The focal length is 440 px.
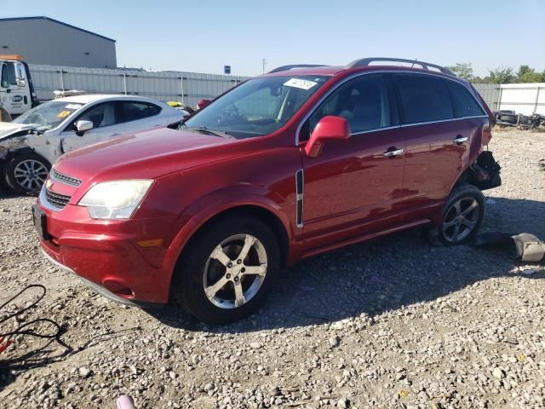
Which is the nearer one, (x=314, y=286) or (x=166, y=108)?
(x=314, y=286)

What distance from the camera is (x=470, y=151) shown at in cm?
469

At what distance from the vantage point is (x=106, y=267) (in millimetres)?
2727

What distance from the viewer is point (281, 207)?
321 centimetres

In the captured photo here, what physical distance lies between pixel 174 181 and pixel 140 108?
578cm

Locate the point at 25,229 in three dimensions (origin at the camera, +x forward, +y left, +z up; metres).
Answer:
(5.20, 2.94, -0.30)

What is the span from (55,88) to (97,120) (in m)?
13.4

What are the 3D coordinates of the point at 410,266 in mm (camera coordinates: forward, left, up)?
(4293, -1352, -607)

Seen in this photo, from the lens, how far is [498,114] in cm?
2345

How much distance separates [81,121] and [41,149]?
0.80m

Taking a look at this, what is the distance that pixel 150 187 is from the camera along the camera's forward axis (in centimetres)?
271

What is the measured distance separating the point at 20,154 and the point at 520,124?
23.7 meters

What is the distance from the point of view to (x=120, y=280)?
9.04 feet

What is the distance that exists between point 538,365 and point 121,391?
103 inches

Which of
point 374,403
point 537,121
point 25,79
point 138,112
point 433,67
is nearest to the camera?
point 374,403

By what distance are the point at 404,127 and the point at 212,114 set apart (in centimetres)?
180

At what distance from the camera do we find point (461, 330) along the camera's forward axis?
3232mm

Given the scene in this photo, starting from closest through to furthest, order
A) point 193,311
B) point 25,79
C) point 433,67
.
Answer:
point 193,311 → point 433,67 → point 25,79

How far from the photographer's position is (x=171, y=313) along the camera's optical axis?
130 inches

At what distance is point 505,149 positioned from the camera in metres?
14.1

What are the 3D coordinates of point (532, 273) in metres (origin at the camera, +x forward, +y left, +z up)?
(4.21, -2.51, -0.67)

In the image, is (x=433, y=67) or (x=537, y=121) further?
(x=537, y=121)

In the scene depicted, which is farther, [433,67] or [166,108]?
[166,108]
